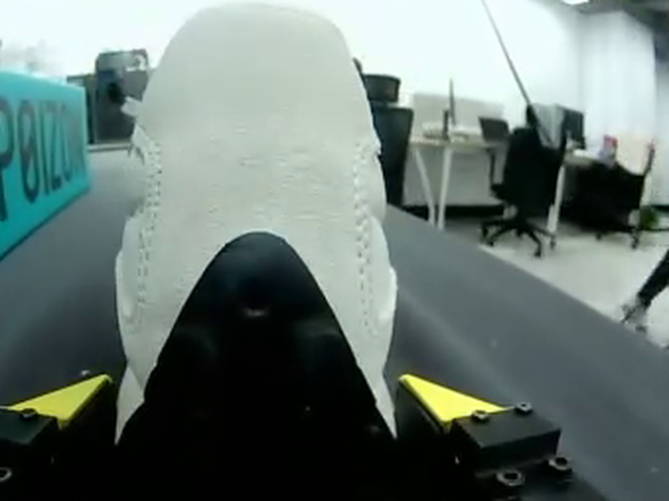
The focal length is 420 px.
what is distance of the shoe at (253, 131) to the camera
approx. 10.4 cm
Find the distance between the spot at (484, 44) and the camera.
approx. 349.1 cm
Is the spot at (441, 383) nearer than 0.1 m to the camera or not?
no
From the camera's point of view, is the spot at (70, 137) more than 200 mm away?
yes
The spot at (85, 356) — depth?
approx. 15.2 cm
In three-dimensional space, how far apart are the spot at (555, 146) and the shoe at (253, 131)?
approx. 285.5 cm
